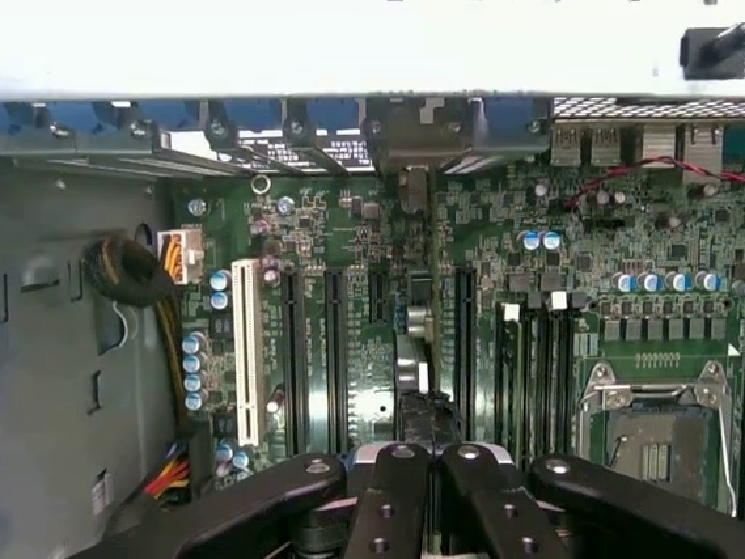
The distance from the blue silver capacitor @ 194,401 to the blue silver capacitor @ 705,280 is 25 centimetres.
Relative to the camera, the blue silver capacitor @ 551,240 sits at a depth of 24 centimetres.
